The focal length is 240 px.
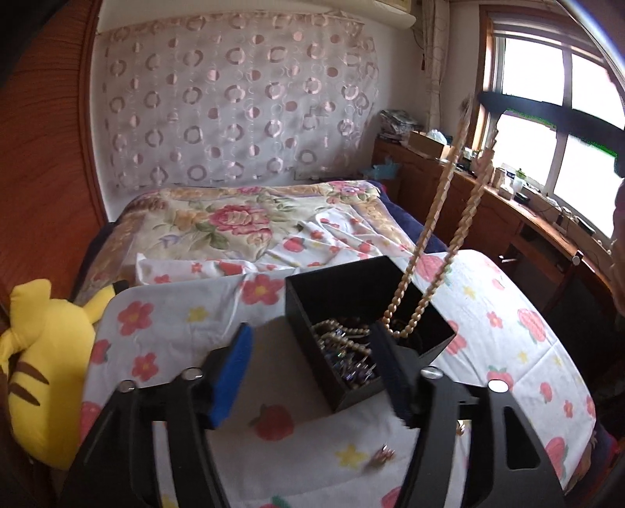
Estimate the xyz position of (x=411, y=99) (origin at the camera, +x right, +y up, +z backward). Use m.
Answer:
(0.966, 1.624, -1.785)

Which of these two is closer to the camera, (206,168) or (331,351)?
(331,351)

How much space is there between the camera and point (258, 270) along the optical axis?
72.0 centimetres

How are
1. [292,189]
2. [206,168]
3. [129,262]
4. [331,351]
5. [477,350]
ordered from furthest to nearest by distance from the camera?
[206,168] → [292,189] → [129,262] → [477,350] → [331,351]

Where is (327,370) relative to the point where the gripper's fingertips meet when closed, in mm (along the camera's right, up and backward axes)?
(12, -45, -41)

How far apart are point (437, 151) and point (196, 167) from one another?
184.8 cm

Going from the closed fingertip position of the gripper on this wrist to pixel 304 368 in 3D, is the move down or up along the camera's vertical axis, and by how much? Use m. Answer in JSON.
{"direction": "down", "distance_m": 0.064}

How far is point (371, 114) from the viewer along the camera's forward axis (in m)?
1.805

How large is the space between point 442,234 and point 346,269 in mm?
1532

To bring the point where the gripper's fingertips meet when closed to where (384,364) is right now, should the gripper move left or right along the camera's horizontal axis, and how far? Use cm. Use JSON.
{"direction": "right", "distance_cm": 3.0}

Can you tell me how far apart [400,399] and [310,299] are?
0.188m

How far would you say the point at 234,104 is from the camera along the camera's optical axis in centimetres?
145.1

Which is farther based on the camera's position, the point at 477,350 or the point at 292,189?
the point at 292,189

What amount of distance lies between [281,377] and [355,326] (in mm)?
90

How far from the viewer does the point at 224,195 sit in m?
1.143

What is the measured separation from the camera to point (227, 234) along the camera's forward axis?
86.4cm

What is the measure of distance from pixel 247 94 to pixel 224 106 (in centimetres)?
20.2

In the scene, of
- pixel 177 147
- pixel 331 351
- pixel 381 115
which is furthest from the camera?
pixel 381 115

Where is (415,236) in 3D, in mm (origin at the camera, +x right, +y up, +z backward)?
(466, 132, -1011)

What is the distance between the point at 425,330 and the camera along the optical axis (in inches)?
9.02

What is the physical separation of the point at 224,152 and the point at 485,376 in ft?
6.554

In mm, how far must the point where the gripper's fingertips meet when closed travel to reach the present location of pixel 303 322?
75

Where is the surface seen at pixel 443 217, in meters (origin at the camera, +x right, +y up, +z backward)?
(0.909, 0.337, -1.458)

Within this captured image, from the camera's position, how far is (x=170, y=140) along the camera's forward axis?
1.429m

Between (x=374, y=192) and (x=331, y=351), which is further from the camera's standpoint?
(x=374, y=192)

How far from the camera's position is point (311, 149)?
187.6 cm

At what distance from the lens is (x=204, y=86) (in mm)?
1271
